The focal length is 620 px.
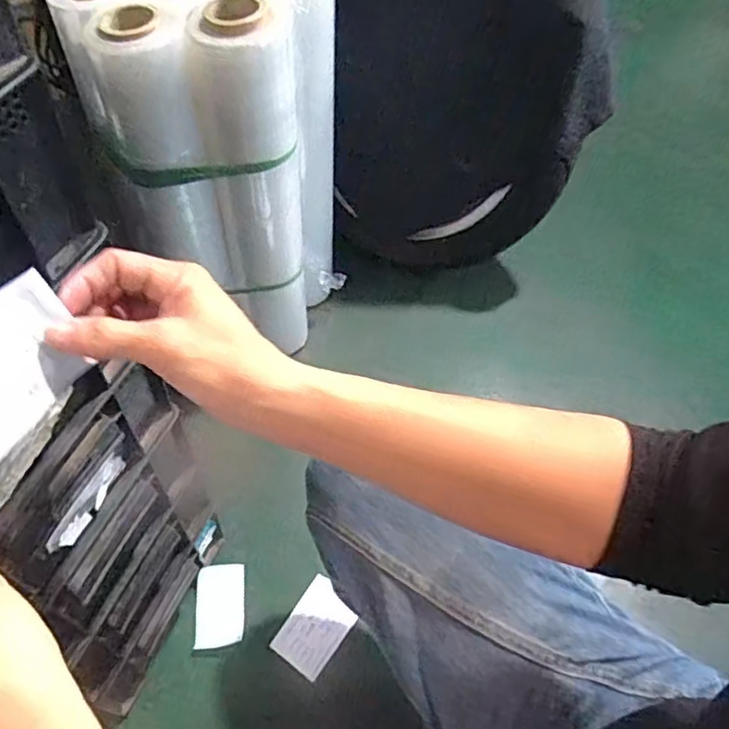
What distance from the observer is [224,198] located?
0.714m

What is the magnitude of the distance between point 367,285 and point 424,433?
0.746 meters

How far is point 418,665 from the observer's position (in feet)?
1.632

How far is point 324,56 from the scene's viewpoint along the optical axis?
28.15 inches

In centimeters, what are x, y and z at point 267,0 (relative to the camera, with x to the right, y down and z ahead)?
(-9.6, -35.7, 60.2)

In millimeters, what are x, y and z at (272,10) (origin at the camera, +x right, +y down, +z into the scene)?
(-91, -345, 601)

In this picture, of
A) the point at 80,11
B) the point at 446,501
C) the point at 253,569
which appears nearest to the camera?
the point at 446,501

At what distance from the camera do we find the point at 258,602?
0.769 metres

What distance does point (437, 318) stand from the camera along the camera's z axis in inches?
42.63

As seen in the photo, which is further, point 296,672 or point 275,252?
point 275,252

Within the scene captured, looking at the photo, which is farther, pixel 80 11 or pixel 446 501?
pixel 80 11

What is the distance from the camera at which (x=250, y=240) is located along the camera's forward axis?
0.792 m

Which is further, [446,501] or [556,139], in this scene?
[556,139]

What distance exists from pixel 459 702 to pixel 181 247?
0.597 m

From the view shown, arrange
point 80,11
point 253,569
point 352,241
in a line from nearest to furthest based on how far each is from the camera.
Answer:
point 80,11 < point 253,569 < point 352,241

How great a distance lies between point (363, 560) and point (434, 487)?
22.2 centimetres

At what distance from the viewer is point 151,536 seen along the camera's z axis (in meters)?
0.580

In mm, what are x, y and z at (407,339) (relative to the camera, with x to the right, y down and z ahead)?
(69, -43, 1085)

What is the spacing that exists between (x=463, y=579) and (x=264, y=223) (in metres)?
0.497

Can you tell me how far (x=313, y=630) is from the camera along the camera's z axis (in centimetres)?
75.3

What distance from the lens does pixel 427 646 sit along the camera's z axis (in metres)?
0.493

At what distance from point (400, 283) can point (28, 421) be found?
32.85 inches

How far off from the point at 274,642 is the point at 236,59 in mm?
655
